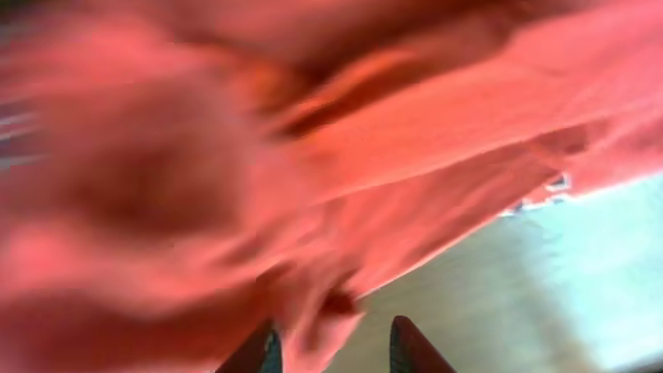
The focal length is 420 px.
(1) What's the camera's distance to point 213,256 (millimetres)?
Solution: Its depth is about 151 millimetres.
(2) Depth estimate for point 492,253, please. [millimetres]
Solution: Approximately 213 millimetres.
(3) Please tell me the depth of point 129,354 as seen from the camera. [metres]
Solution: Depth: 0.170 metres.
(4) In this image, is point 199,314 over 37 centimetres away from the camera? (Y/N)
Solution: N
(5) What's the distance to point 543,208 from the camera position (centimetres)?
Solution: I'd say 20.1 centimetres.
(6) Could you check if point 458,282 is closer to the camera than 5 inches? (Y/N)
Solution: N
